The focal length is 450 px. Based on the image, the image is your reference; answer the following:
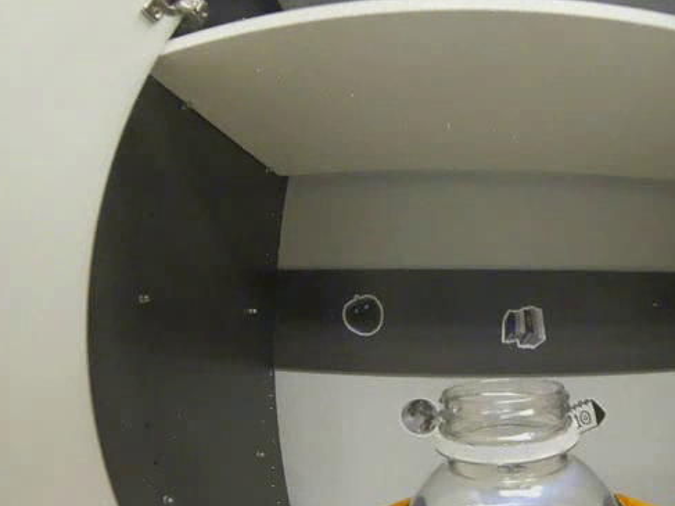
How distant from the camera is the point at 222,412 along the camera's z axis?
35.6cm

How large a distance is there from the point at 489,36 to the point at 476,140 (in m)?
0.154

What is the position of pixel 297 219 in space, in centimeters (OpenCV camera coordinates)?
(-4.5, -4.0, 48.1)

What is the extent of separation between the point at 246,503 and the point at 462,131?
0.416 m

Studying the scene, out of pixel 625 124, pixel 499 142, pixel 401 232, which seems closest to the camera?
pixel 625 124

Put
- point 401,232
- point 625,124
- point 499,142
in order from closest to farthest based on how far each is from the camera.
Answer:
point 625,124
point 499,142
point 401,232

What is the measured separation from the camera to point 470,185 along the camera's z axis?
432mm

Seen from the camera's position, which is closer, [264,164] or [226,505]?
[226,505]

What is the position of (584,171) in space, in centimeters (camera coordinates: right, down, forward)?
(23.6, -10.0, 39.1)

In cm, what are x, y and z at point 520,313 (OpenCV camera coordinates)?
(17.1, 6.5, 39.4)

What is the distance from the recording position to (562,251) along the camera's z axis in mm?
392

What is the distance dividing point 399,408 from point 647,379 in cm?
25.2

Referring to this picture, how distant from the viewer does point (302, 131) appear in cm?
37.8

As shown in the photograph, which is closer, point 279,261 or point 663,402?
point 663,402

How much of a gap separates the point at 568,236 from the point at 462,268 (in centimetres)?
11.1

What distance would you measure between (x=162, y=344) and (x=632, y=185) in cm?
45.5

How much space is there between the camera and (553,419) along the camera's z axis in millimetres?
99

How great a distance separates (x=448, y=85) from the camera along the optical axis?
0.930 feet

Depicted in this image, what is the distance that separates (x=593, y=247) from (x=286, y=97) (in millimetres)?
322

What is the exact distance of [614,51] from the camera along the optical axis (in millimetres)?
204

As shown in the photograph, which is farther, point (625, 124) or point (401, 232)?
point (401, 232)

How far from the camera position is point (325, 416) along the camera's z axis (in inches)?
17.17

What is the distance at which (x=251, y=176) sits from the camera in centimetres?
42.8
